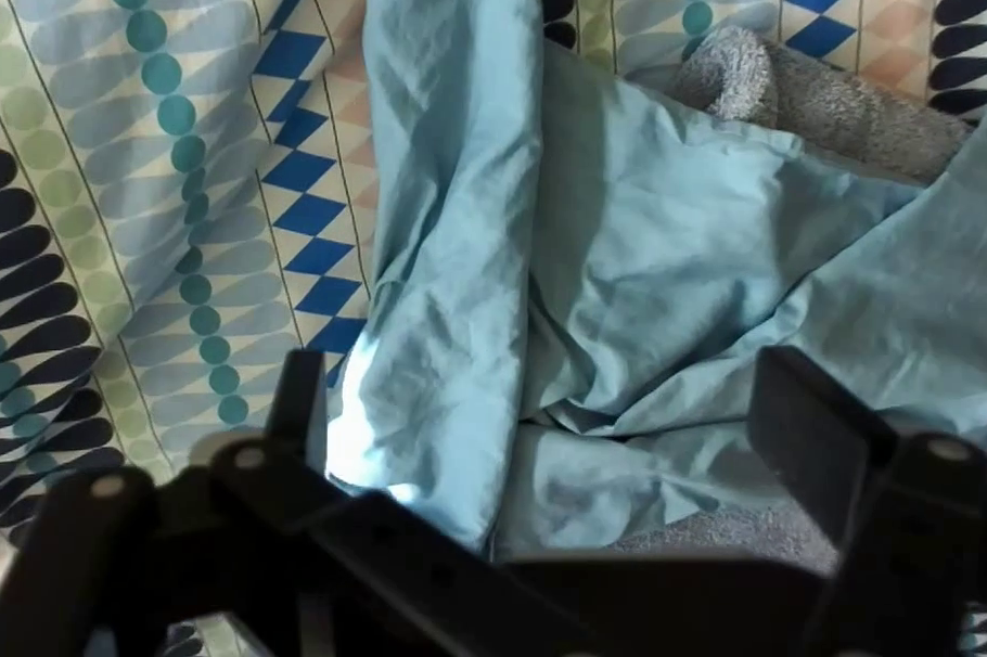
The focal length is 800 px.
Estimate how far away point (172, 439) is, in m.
0.477
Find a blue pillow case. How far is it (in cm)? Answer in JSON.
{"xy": [670, 234], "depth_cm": 41.7}
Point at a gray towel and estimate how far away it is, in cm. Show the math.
Location: (866, 117)
Opposite edges: (689, 57), (954, 154)
Size in pixels = √((954 − 689)² + (154 − 57)²) = 282 px
Physical size ≈ 15.6 cm
Distance from the camera = focal length × physical size / size in pixels = 800 × 15.6 / 282 = 44.3 cm
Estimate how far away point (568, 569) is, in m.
0.095
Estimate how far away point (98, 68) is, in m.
0.379
